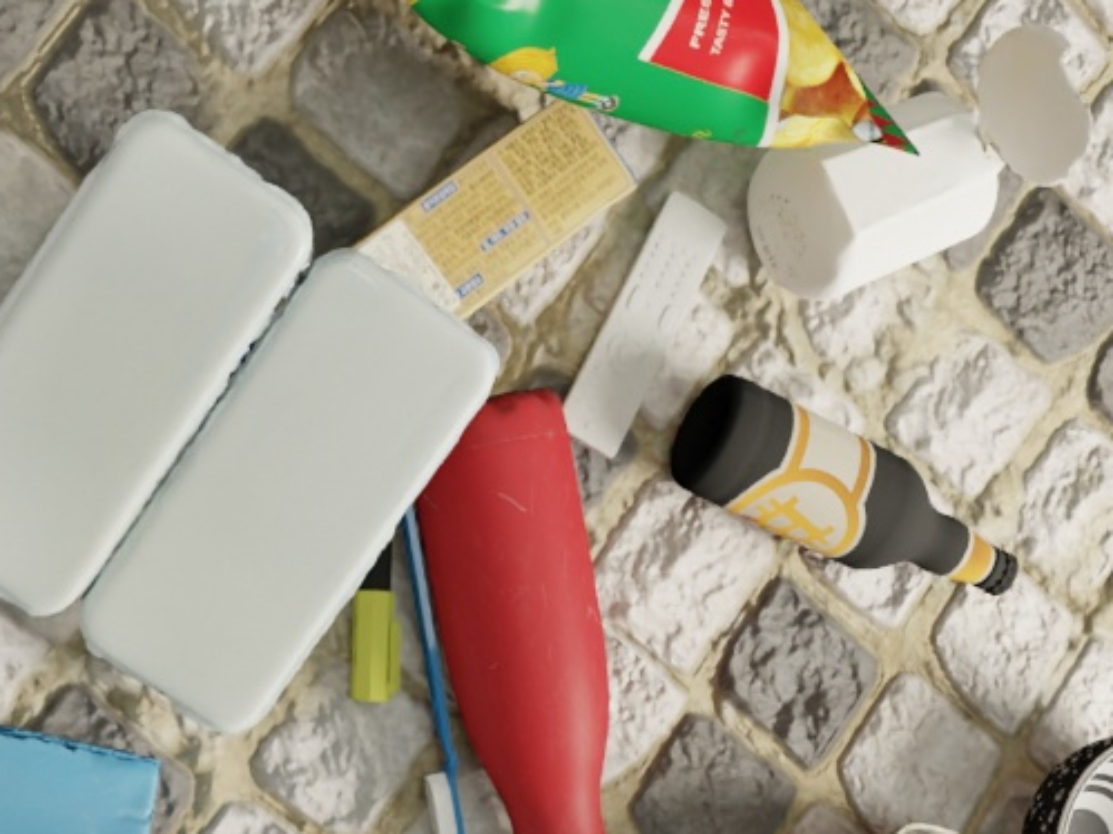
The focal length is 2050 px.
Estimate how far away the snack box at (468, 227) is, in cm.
91.1
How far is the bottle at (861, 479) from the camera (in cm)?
98.5
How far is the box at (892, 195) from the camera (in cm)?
94.3
